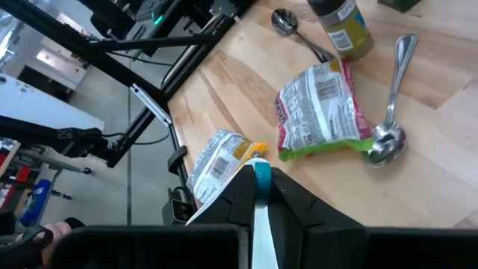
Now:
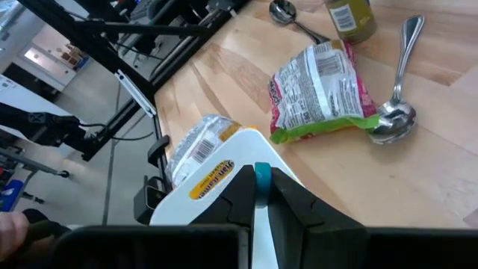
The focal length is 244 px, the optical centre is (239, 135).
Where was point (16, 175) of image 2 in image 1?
[43, 175]
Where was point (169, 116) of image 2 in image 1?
[183, 125]
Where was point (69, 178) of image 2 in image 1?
[92, 174]
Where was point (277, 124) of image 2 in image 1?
[284, 144]
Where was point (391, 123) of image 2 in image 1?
[382, 149]
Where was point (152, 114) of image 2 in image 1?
[168, 123]
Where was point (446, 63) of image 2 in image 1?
[434, 86]
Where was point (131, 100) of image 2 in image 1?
[146, 109]
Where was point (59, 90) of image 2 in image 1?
[72, 89]
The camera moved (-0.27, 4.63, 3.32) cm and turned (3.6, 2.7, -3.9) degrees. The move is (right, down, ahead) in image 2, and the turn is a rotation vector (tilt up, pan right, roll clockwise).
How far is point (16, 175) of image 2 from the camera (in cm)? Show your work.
Match in image 1: (43, 175)
Lens distortion: small
With the camera's turn undone = (43, 175) rotated by (-3.6, -2.7, 3.9) degrees = (18, 178)
Disparity in y = 178 - 175 = 3 px, too small to triangulate
Estimated depth ~ 389.2 cm
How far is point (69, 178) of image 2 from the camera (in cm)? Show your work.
Match in image 1: (92, 174)
Lens distortion: small
With the camera's turn undone = (92, 174) rotated by (-3.6, -2.7, 3.9) degrees = (71, 180)
Disparity in x = 71 - 69 = 2 px, too small to triangulate
Estimated depth ~ 370.1 cm
